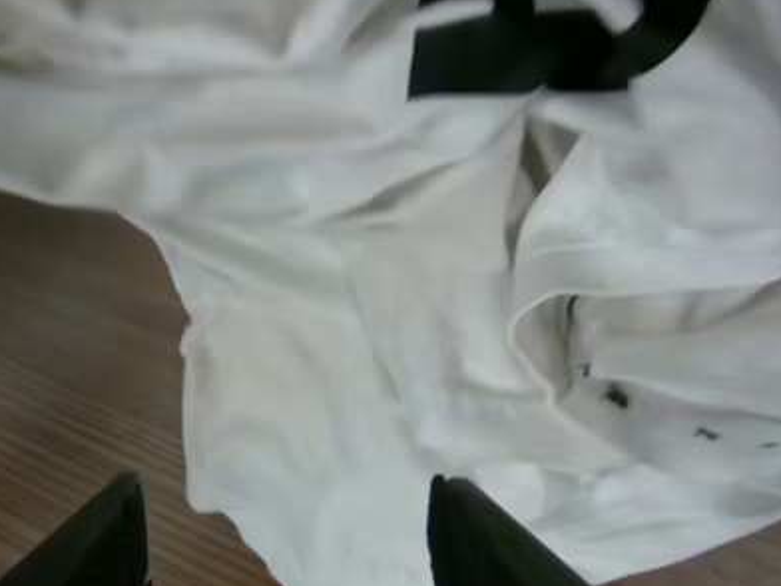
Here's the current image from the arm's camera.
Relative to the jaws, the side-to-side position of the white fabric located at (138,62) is 0.066 meters to the left.
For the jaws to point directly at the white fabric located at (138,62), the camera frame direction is up.
